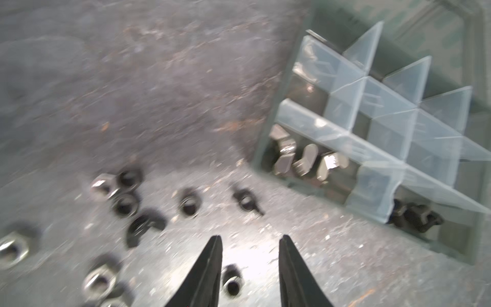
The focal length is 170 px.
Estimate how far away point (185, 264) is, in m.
0.179
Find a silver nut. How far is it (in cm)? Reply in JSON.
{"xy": [99, 282], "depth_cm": 16.2}
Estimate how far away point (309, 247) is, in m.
0.212
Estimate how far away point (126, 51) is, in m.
0.181
